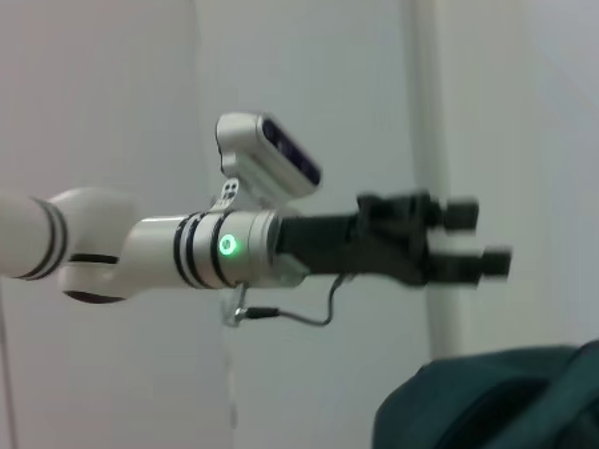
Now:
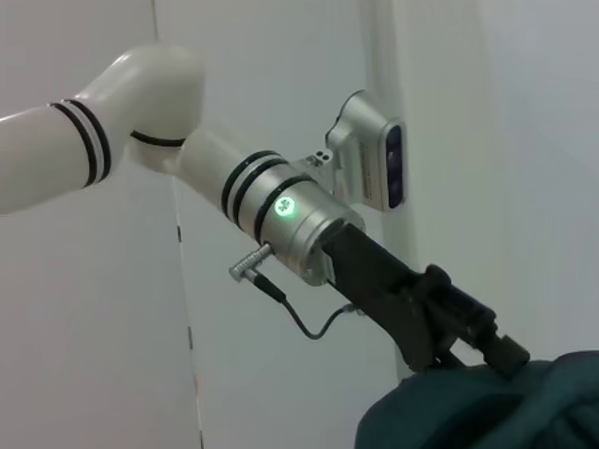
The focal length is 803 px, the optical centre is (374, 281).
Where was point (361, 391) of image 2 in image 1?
[391, 367]
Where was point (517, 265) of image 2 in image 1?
[550, 243]
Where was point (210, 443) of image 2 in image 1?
[242, 417]
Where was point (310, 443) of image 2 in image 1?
[341, 418]
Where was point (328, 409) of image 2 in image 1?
[358, 385]
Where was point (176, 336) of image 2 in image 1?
[207, 311]
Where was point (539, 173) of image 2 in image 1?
[574, 148]
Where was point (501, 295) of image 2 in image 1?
[533, 273]
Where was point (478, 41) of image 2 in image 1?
[513, 11]
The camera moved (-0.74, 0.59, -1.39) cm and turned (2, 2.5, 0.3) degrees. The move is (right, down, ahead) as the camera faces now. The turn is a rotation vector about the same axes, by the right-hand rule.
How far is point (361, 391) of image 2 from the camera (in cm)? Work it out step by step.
Match in image 1: (391, 367)
Lens distortion: small
With the camera's turn undone = (391, 367) rotated by (-2, -2.5, -0.3) degrees = (356, 395)
Shift in x = 356 - 361 = -5 px, too small to triangulate
Depth ≈ 143.9 cm
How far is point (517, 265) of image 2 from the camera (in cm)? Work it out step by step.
Match in image 1: (550, 243)
Lens distortion: small
With the camera's turn undone = (550, 243) rotated by (-2, -2.5, -0.3) degrees = (513, 270)
Shift in y = 270 - 265 = 5 px, too small to triangulate
Depth ≈ 98.2 cm
